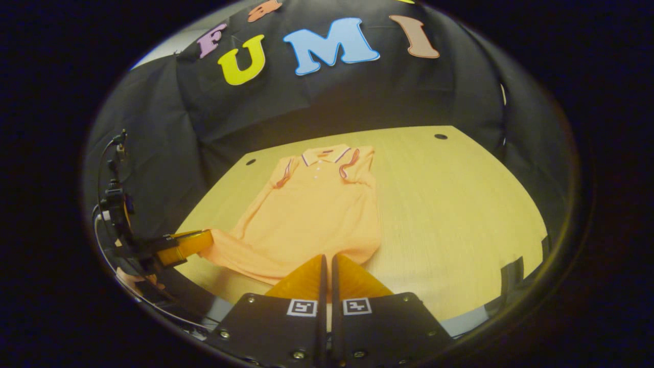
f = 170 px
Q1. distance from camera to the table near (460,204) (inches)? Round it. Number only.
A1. 10

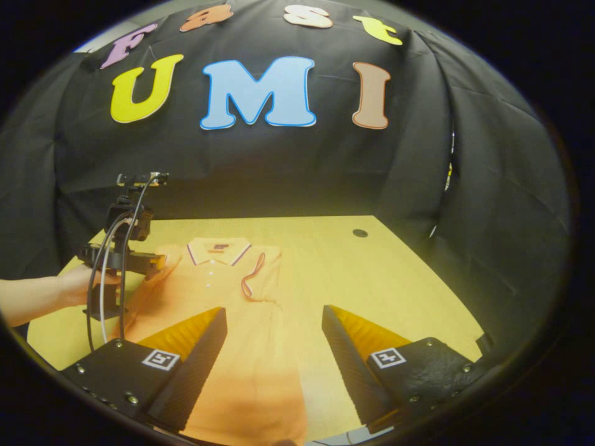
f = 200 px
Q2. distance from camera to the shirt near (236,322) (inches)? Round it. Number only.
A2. 12

